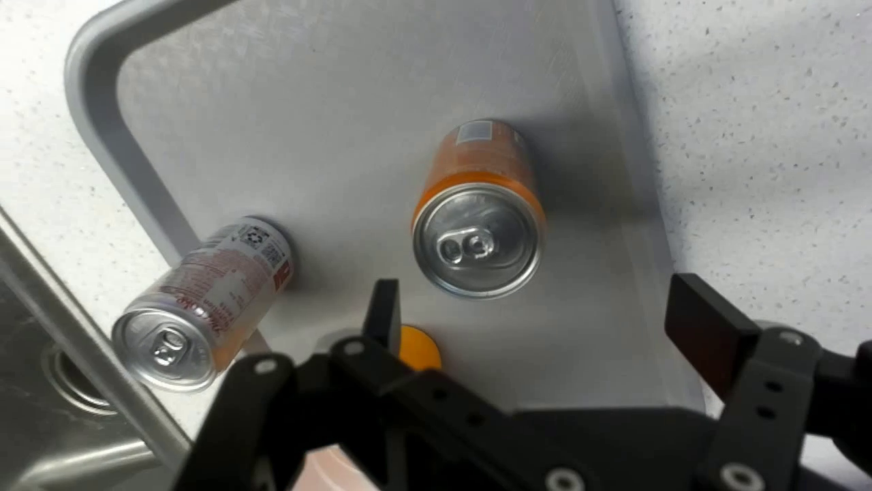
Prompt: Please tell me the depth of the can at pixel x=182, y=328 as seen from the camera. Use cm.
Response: approx. 23.9 cm

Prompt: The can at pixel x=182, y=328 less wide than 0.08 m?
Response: yes

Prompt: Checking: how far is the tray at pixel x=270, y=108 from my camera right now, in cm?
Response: approx. 29.5 cm

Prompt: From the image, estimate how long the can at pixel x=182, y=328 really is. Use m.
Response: approx. 0.111 m

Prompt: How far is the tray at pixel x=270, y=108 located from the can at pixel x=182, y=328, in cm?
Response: approx. 13.5 cm

